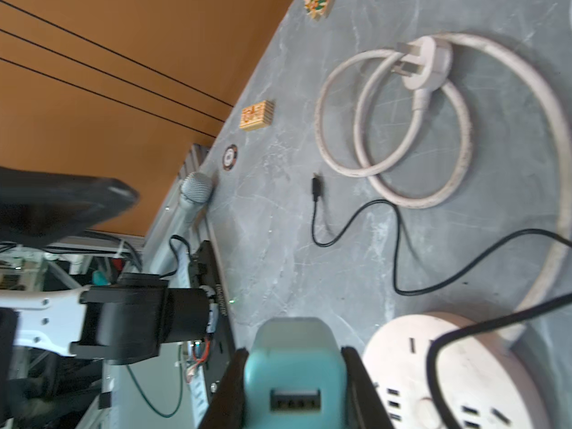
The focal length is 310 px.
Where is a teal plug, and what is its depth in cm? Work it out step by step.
Pixel: (291, 397)
Endpoints: (244, 394), (345, 394)
Apparent size = 345 − 244 = 101 px
Physical size ≈ 2.4 cm
Distance from the camera = focal length × physical size / apparent size = 310 × 2.4 / 101 = 7.4 cm
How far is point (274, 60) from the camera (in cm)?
44.0
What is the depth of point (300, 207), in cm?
33.6
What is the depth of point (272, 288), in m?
0.345
